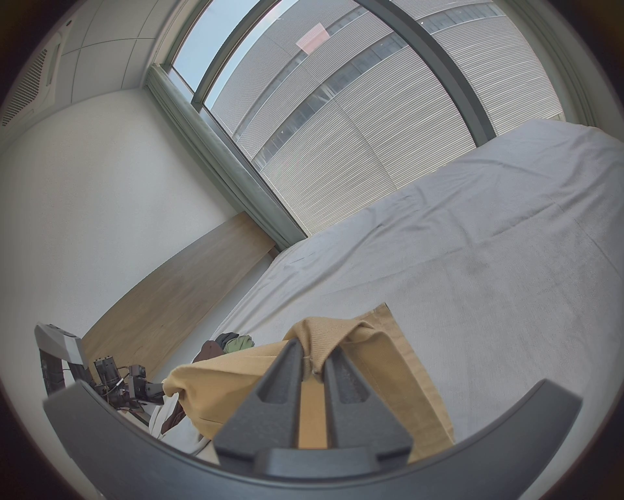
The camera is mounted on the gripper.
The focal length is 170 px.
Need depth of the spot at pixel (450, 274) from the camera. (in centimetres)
The depth is 23.5 centimetres.
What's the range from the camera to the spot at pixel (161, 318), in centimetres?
It's roughly 66.1 centimetres from the lens.
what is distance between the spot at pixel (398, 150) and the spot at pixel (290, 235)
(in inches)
Straight line: 36.9 inches.
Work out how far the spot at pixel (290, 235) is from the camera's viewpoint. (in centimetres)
About 130.2 centimetres from the camera.
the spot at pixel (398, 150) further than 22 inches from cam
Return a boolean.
True
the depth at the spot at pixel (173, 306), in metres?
Close to 0.731 metres.
